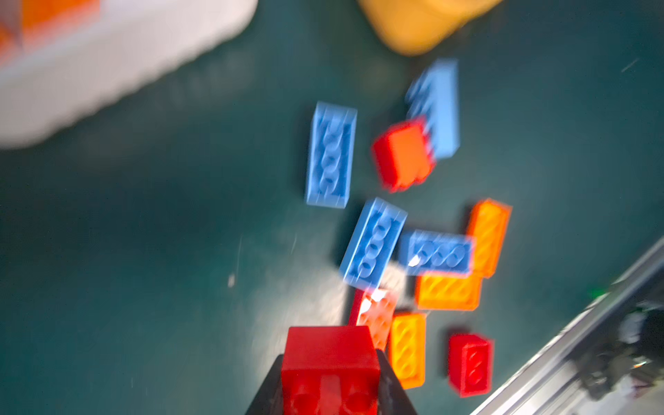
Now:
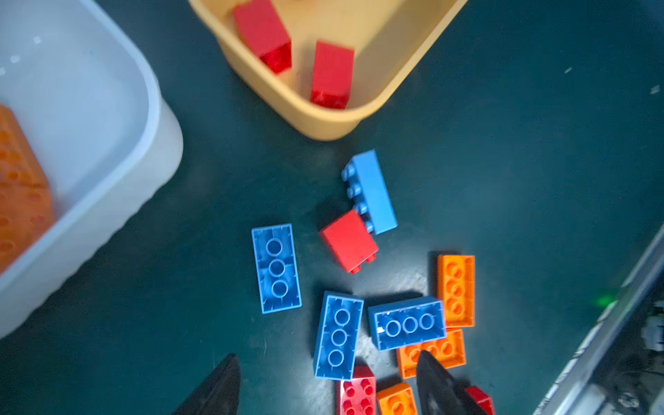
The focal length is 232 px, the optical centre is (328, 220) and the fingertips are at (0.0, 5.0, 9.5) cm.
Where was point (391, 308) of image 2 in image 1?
[425, 236]
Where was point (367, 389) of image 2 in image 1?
[387, 305]
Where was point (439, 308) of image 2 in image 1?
[467, 249]
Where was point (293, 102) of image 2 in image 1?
out of view
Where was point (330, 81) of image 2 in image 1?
out of view
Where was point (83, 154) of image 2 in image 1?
out of view
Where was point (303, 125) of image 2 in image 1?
[394, 10]
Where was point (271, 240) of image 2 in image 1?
[328, 133]
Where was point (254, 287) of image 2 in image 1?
[296, 178]
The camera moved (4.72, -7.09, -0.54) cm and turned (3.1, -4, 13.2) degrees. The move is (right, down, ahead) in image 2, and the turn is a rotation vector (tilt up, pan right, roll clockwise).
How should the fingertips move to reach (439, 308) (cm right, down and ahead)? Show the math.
Match in image 1: (467, 249)
Lens distortion: small
Corrected for the turn = (467, 249) rotated by (-3.1, 4, -13.2) degrees = (495, 227)
Disparity in y = 227 - 308 = -81 px
Pixels from centre = 227 - 220 = 7 px
Depth = (focal length * move down - pixels from centre * move ahead) / disparity = (232 * (-7.09) - 7 * (-0.54)) / (-81) = (-1644.88 - (-3.78)) / (-81) = -1641.1 / (-81) = 20.3 cm
Right of the camera ~ 9.7 cm
Down from the camera ~ 7.1 cm
Offset = (right, down, depth) - fingertips = (9.7, 7.1, 20.3) - (0.0, 5.0, 9.5) = (9.7, 2.1, 10.8) cm
Is that point where the fingertips would close? no
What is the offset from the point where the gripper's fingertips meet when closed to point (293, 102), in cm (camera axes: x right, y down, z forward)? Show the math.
Match in image 1: out of view, so can't triangulate
Depth by eye ~ 14.7 cm
Right of the camera ~ -2.2 cm
Down from the camera ~ -7.0 cm
Offset = (right, down, depth) - fingertips = (-2.2, -7.0, 14.7) - (0.0, 5.0, 9.5) = (-2.2, -12.0, 5.2) cm
Is that point where the fingertips would close? no
